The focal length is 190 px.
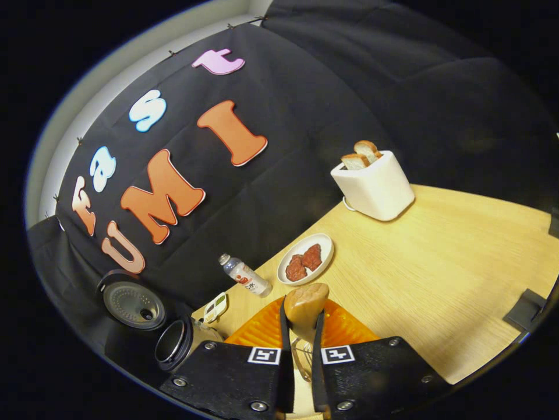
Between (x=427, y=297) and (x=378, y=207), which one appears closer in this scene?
(x=427, y=297)

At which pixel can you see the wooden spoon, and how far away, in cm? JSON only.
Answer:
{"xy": [304, 303], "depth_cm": 10.1}

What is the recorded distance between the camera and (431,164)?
57.3 centimetres

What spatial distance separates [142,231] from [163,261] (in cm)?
18.7

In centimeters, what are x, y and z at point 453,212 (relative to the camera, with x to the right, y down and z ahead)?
(36.6, 0.2, 26.5)

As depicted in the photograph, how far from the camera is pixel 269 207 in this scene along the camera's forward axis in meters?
0.747

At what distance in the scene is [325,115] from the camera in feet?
2.208

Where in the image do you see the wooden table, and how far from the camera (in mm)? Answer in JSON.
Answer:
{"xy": [449, 274], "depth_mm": 184}

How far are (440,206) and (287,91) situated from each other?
2.379 ft

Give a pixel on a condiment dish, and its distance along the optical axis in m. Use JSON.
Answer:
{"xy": [215, 307], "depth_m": 0.635}

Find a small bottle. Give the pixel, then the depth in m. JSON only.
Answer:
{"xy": [244, 275], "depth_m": 0.505}

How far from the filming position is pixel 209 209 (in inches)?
28.26

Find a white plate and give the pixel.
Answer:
(325, 248)

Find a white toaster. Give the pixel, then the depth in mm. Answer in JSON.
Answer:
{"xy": [376, 186], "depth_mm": 375}

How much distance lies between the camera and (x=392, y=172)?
1.189 ft

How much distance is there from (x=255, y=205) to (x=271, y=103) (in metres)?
0.480

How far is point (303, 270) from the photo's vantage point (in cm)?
48.3

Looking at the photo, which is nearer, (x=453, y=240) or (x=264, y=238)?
(x=453, y=240)

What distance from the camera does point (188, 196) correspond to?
690 mm

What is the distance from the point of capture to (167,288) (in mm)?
795

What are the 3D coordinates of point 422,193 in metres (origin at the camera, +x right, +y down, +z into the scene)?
(0.383, -0.055, 0.395)

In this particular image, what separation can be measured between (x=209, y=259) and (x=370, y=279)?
674mm

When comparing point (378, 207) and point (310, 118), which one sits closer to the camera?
point (378, 207)
